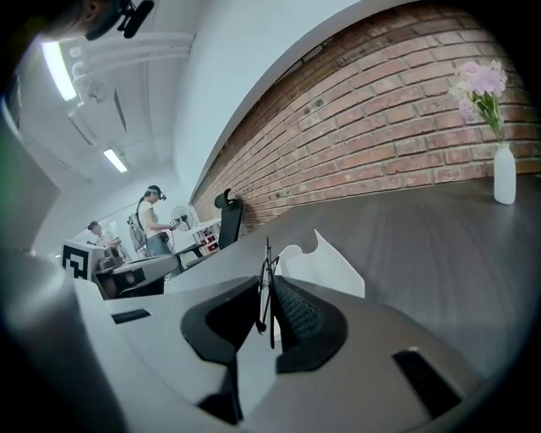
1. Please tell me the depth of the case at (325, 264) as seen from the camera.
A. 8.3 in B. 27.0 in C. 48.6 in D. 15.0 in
A. 8.3 in
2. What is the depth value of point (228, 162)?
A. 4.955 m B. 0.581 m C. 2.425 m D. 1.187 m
D. 1.187 m
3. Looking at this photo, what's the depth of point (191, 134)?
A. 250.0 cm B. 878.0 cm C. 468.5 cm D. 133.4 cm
D. 133.4 cm
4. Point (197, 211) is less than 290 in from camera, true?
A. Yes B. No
A. Yes
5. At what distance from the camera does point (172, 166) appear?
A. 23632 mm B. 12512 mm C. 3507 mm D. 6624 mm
C. 3507 mm
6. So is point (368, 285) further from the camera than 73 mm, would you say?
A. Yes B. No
A. Yes
